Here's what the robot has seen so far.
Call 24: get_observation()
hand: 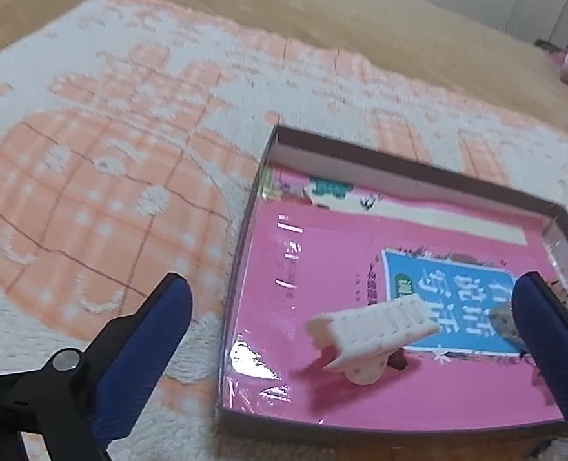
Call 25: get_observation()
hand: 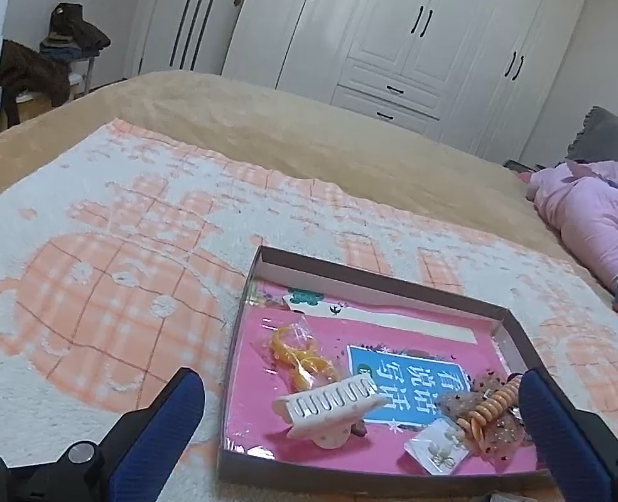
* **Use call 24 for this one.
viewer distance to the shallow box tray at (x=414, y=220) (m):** 0.325
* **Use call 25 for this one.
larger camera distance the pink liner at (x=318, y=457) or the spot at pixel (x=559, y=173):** spot at pixel (x=559, y=173)
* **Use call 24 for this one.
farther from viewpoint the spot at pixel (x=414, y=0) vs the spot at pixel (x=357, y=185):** spot at pixel (x=414, y=0)
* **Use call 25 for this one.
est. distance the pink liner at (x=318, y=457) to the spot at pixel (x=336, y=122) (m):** 1.265
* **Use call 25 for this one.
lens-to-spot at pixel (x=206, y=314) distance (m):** 0.330
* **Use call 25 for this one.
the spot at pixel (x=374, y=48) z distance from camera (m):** 2.407
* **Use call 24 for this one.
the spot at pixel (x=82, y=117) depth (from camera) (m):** 0.308
